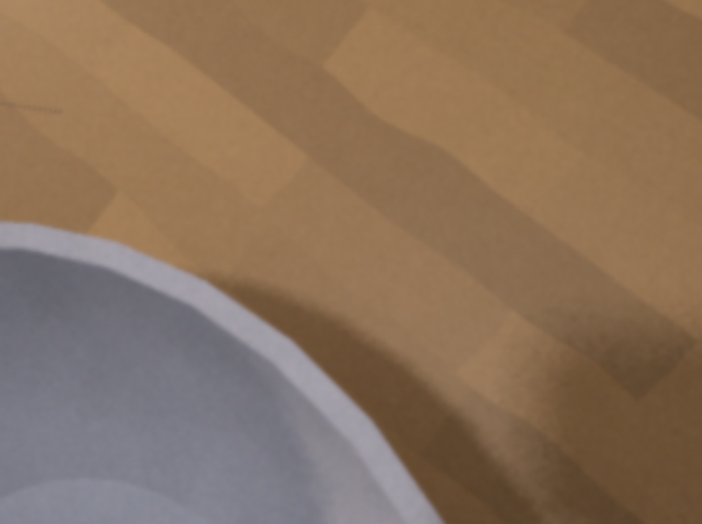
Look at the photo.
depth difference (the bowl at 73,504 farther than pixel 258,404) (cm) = 2.7
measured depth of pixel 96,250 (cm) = 9.8
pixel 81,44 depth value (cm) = 15.1
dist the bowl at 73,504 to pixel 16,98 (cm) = 7.1
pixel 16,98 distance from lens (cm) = 15.2
